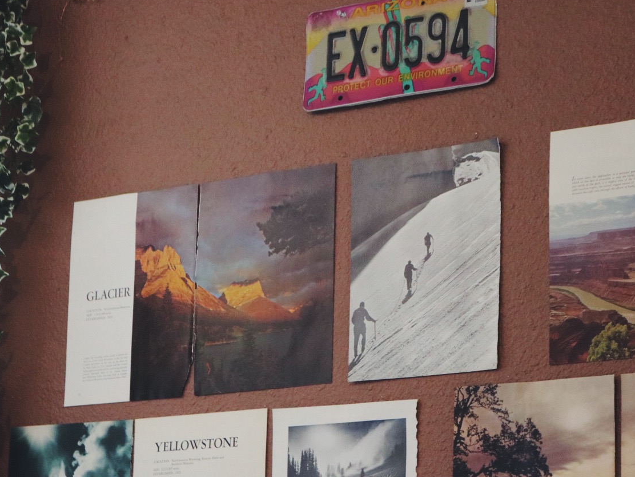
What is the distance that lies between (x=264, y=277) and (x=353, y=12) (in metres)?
0.60

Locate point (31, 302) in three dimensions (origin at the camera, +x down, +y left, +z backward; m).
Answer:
(0.15, 0.66, -2.99)

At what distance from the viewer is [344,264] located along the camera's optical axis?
2.68 m

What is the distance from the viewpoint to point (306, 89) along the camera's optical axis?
111 inches

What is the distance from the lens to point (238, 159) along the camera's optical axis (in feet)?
9.35

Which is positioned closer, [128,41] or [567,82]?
[567,82]

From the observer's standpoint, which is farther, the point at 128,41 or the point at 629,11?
the point at 128,41

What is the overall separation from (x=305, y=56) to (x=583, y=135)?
654 mm

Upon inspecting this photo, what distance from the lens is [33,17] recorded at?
126 inches

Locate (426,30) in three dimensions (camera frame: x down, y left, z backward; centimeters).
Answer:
(-43, -22, -272)

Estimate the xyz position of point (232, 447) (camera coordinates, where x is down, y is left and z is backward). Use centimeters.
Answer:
(43, 18, -267)

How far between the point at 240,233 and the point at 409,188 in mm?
388

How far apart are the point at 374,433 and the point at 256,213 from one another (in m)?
0.55

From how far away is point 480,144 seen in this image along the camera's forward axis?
2.60 meters

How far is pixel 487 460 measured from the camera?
2429 mm

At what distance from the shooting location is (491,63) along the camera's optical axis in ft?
8.65

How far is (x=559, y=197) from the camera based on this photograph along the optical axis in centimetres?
251

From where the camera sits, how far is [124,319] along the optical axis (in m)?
2.86

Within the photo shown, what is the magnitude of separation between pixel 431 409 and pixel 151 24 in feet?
3.79

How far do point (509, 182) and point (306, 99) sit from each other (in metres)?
0.50
